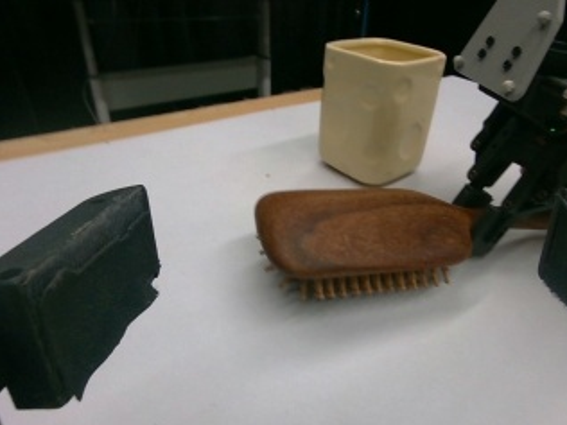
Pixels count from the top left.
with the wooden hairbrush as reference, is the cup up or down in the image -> Up.
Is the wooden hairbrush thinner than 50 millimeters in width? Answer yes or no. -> No.
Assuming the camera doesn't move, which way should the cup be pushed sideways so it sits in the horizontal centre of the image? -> Left.
